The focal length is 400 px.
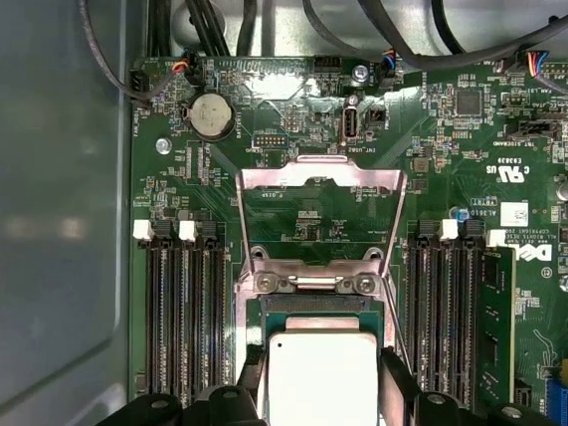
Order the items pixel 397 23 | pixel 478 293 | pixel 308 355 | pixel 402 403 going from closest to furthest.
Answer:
1. pixel 402 403
2. pixel 308 355
3. pixel 478 293
4. pixel 397 23

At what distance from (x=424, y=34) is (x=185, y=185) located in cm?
14.3

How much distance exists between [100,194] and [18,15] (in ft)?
0.24

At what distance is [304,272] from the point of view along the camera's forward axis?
0.18 metres

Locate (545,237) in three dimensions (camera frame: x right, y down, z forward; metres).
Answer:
(0.126, 0.012, 0.184)

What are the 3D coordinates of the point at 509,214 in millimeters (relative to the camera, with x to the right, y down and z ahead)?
(108, 1, 185)

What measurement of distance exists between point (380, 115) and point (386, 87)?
1.7cm

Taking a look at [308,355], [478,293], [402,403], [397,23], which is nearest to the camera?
[402,403]

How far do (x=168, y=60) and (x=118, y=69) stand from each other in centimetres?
2.4

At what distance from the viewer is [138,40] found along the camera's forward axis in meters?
0.20

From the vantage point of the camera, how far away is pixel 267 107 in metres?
0.19

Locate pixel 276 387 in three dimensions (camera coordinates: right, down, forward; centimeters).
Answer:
(-0.3, 6.5, 14.4)

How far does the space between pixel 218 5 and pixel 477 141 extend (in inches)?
5.92

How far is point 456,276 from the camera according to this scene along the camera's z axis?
182mm

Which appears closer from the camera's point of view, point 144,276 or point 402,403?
point 402,403

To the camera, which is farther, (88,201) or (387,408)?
(88,201)

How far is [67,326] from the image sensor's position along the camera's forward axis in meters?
0.15

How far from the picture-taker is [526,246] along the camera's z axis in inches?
7.26

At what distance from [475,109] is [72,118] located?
176 mm

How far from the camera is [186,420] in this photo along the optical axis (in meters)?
0.10

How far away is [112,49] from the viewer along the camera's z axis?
0.586 feet

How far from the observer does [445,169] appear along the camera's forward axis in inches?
7.36

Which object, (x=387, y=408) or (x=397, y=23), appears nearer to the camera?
(x=387, y=408)
